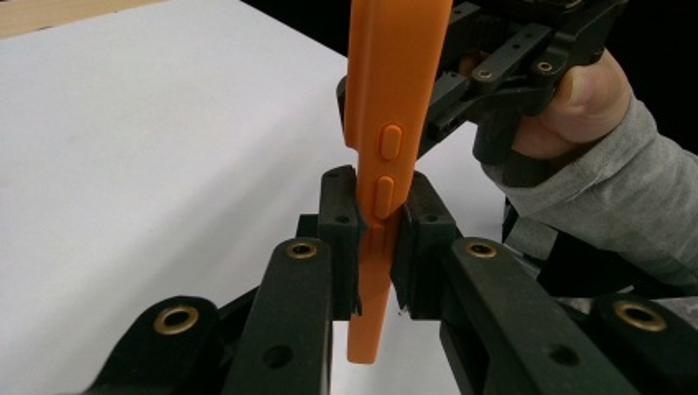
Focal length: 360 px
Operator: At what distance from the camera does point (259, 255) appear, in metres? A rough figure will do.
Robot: 0.26
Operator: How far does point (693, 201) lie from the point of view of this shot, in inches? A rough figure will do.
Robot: 10
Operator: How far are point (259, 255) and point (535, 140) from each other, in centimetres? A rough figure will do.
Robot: 20
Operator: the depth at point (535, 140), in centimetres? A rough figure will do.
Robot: 23
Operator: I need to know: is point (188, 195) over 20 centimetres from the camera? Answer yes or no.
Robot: Yes
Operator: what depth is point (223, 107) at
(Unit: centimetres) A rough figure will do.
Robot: 36
